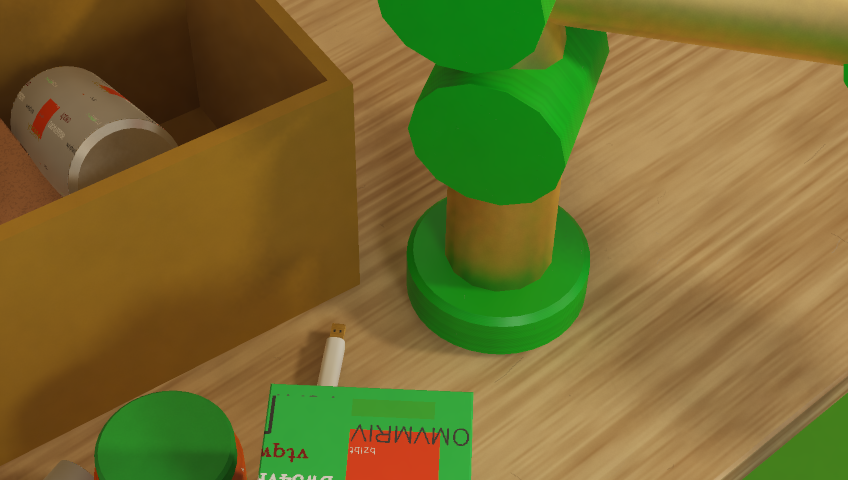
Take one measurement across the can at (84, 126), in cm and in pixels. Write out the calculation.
Actual size ≈ 6.4 cm
Edge pixels: (35, 162), (124, 98)
Size in the image = √((124 - 35)² + (162 - 98)²) = 110 px
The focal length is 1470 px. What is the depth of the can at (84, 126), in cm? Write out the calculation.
Depth = focal length × actual size / size in the image = 1470 × 6.4 / 110 = 85.5 cm
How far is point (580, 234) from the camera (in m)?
0.894
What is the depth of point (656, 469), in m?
0.827
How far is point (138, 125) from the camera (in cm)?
79.6
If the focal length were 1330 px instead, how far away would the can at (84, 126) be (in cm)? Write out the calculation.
Depth = focal length × actual size / size in the image = 1330 × 6.4 / 110 = 77.4 cm
